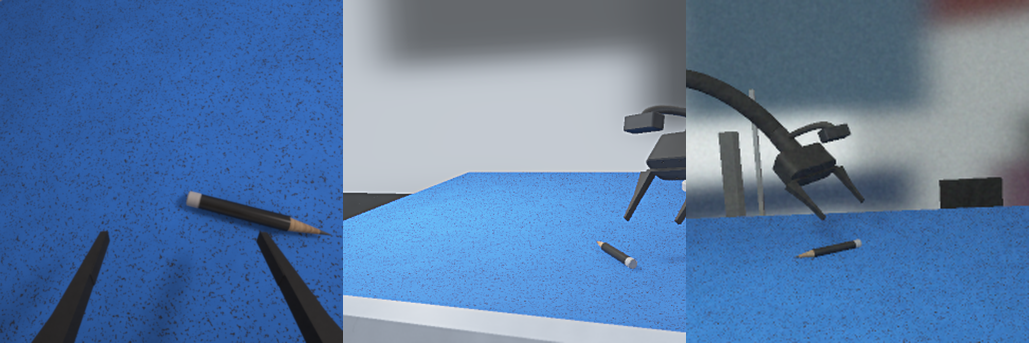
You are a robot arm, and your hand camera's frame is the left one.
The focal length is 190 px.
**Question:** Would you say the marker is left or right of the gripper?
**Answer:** That's right.

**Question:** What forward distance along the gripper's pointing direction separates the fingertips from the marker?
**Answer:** About 1.7 inches, forward only.

